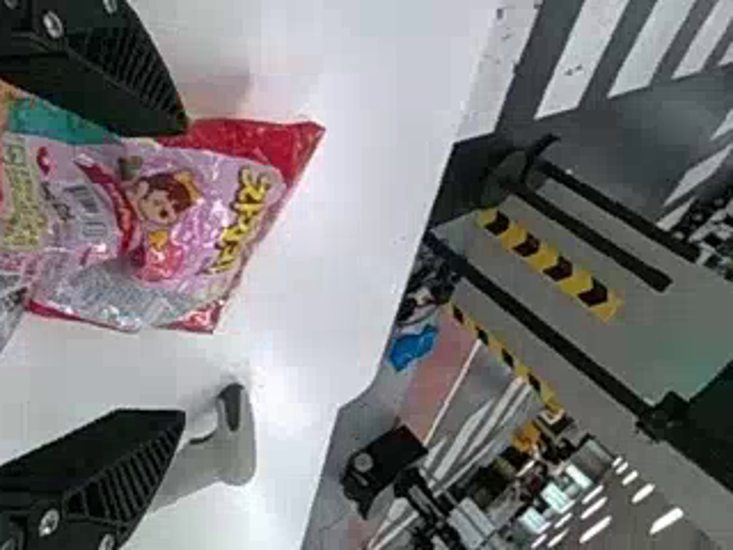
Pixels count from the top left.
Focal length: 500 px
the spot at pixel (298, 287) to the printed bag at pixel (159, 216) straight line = 0.23 metres
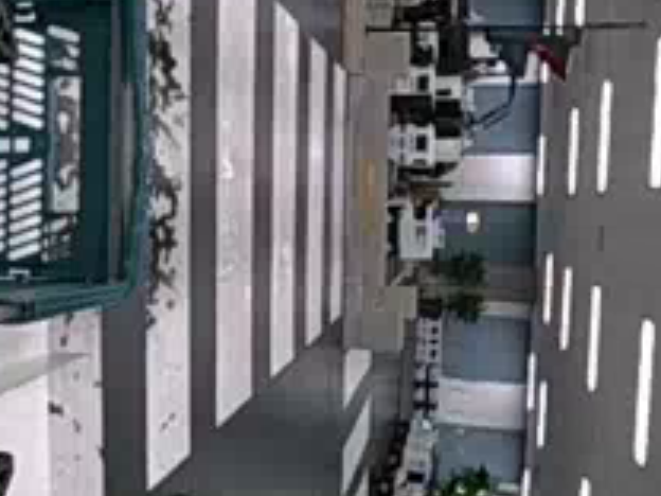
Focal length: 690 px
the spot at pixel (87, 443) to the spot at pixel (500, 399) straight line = 13.17 metres
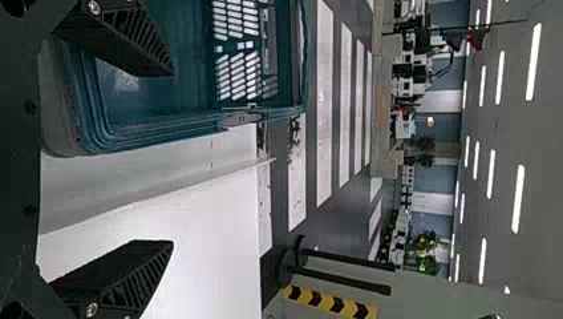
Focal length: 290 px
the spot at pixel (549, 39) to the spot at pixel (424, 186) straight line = 9.81 metres
